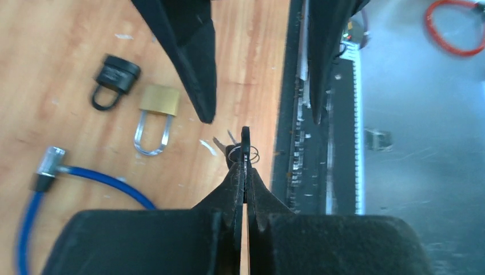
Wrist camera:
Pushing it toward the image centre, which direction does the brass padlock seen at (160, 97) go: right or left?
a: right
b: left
a

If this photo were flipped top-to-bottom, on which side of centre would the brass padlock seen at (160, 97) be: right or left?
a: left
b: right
a

